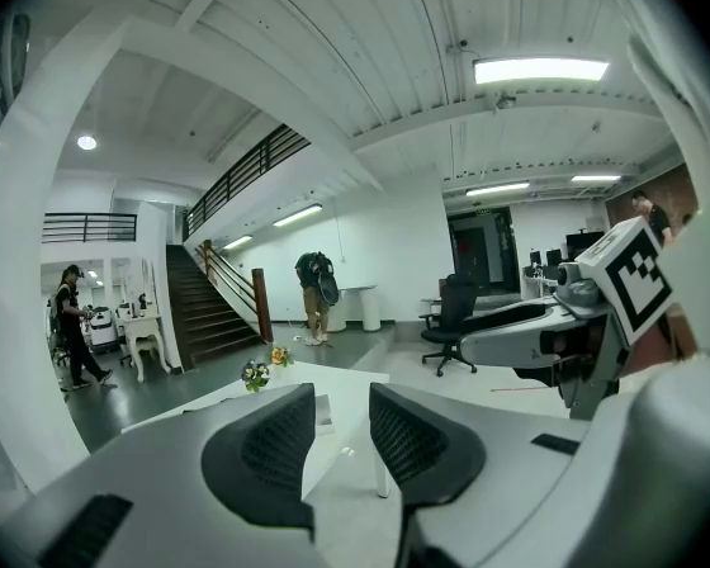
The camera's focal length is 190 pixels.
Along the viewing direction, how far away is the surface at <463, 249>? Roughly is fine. 487 centimetres
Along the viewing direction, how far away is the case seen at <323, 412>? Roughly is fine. 48 centimetres
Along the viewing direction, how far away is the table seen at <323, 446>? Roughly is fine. 37 centimetres
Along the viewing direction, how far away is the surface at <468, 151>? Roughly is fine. 240 centimetres
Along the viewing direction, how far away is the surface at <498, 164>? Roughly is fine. 270 centimetres
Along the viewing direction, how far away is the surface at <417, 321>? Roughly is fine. 304 centimetres
